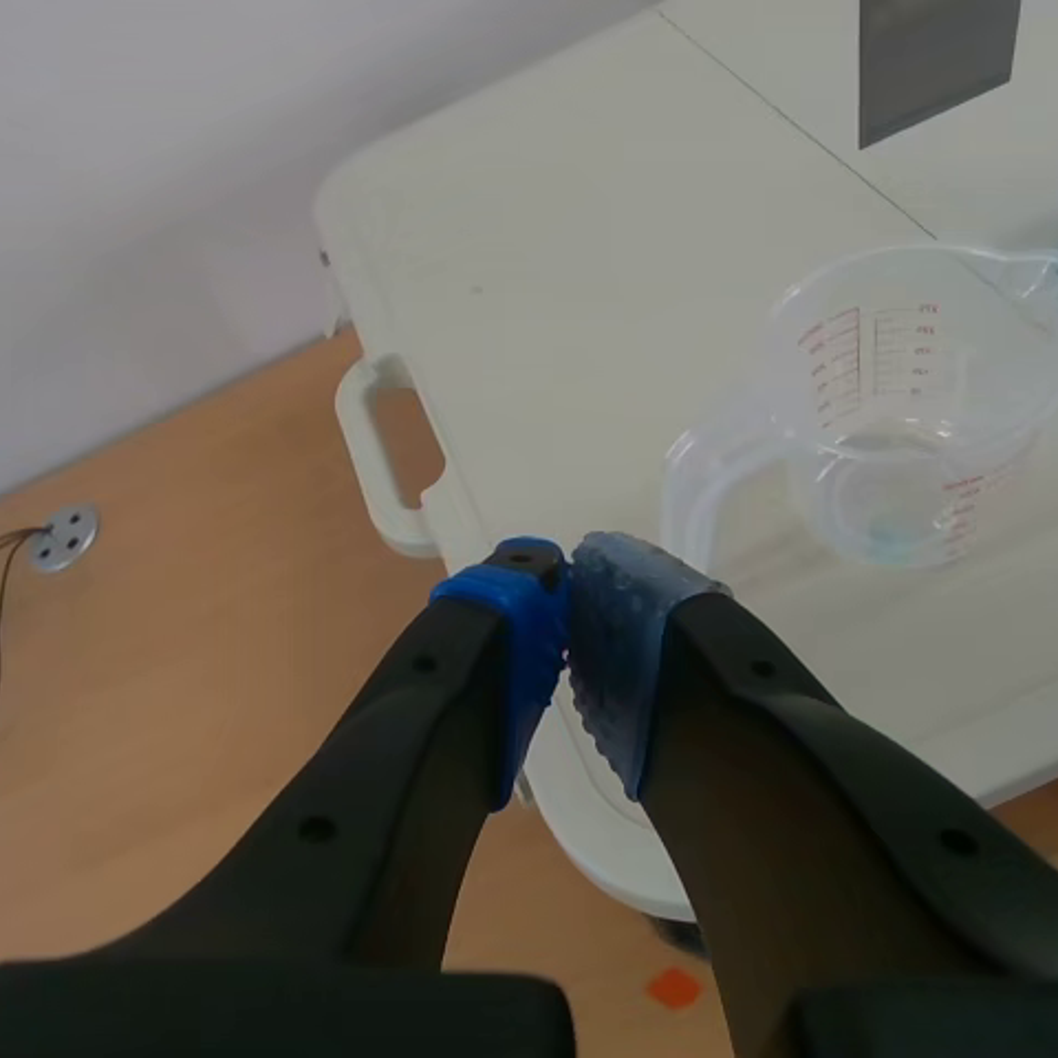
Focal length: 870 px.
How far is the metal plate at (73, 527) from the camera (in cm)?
77.5
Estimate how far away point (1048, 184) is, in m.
0.40
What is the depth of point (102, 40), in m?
0.62
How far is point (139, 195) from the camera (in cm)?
70.5
